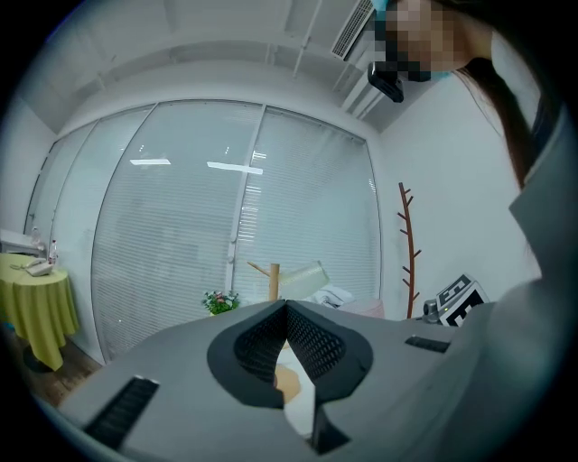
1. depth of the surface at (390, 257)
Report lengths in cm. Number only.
96.6
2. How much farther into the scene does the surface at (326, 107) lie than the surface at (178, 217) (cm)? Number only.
48.0
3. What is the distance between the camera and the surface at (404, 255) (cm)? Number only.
97.5
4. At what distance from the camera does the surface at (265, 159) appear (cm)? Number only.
84.5
